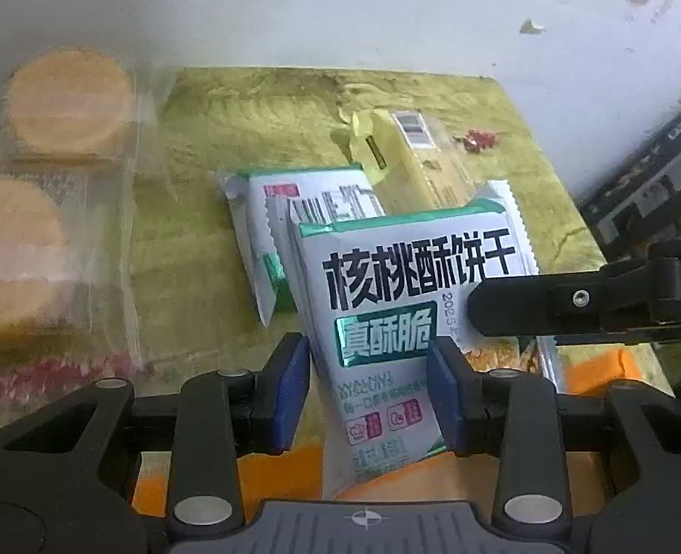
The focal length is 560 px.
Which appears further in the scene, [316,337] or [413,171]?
[413,171]

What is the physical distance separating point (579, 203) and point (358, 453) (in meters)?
0.886

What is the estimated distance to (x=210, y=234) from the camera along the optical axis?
0.288 meters

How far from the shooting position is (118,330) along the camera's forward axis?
24.6 centimetres

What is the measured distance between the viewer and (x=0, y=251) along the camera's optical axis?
0.636 ft

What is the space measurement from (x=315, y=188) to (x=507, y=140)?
22.6cm

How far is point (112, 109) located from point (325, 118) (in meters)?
0.155

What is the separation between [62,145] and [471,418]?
0.729 feet

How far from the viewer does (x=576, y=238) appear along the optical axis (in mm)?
416

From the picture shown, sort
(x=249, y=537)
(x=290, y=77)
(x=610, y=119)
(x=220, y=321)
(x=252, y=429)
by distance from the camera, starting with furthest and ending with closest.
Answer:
(x=610, y=119)
(x=290, y=77)
(x=220, y=321)
(x=252, y=429)
(x=249, y=537)

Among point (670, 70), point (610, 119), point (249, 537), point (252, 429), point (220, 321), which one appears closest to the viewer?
point (249, 537)

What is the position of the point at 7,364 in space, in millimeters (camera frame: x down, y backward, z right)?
(42, -214, -147)

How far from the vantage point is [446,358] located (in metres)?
0.130

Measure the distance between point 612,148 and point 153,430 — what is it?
0.824 metres

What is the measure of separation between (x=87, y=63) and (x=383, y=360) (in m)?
0.218

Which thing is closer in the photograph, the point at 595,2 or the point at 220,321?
the point at 220,321

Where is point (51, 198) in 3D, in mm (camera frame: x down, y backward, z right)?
(-30, -214, -123)

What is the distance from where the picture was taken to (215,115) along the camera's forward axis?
12.87 inches

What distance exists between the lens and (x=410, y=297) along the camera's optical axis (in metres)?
0.157

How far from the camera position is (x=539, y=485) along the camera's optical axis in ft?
0.223

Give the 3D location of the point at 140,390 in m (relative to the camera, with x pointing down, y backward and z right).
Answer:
(0.052, -0.237, -0.089)

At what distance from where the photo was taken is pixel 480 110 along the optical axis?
17.52 inches

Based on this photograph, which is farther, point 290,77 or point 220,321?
point 290,77
